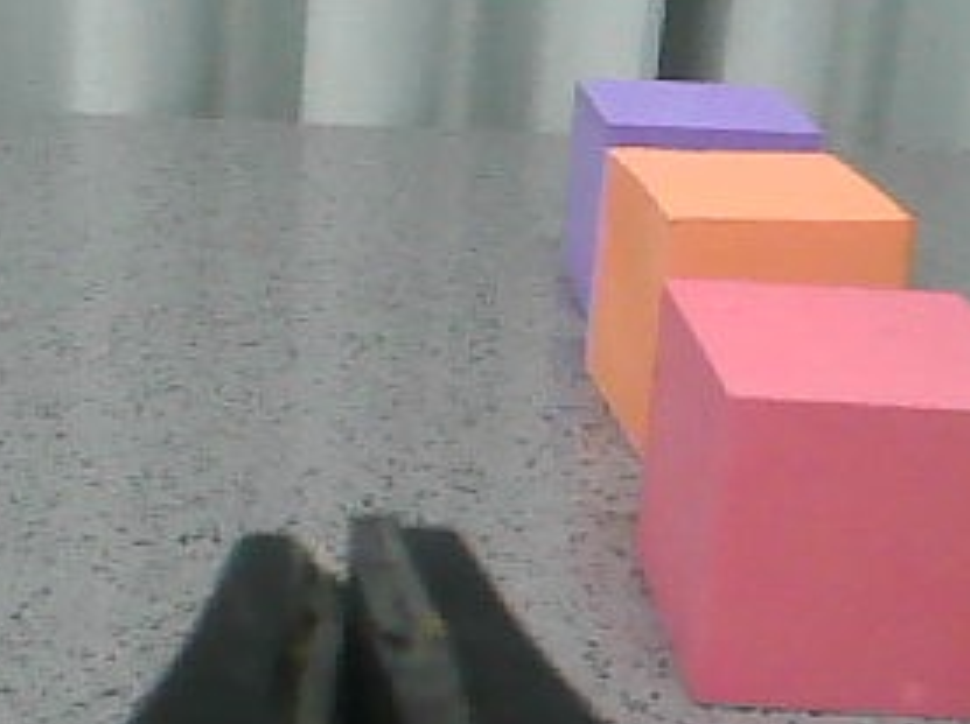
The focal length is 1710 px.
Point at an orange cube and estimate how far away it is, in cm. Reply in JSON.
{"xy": [800, 218], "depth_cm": 38.8}
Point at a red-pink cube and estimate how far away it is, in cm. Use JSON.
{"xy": [863, 456], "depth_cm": 29.1}
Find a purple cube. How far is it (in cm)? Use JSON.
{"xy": [621, 113], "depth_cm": 48.8}
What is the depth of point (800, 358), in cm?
30.6
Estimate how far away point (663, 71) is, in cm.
74.6
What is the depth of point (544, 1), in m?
0.718
